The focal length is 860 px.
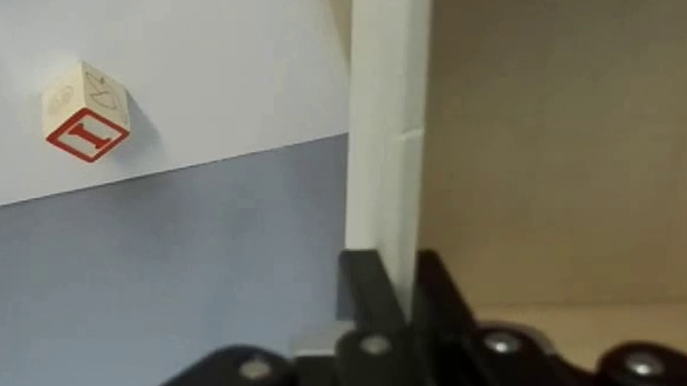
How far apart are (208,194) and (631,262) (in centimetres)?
24.8

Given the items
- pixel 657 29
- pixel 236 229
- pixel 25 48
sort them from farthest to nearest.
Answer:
1. pixel 236 229
2. pixel 25 48
3. pixel 657 29

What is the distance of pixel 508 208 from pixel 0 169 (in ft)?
0.95

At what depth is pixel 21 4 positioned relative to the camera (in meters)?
0.36

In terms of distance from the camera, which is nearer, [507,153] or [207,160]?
[507,153]

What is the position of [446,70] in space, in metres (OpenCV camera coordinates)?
(0.027, -0.033, 0.237)

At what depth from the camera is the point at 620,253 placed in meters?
0.28

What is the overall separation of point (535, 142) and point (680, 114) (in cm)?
4.2

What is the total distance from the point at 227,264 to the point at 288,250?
3.2cm

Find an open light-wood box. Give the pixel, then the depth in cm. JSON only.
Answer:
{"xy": [668, 48], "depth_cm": 24.9}

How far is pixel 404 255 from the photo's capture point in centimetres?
15.4

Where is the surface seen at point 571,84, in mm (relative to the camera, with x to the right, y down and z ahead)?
(62, -30, 248)

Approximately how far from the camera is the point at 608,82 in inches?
9.86

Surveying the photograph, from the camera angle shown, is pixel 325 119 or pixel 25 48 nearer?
pixel 25 48

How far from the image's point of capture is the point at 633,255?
0.28 m

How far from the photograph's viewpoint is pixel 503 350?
0.426 feet

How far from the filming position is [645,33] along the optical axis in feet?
0.80

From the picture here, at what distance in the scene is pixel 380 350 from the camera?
127 mm
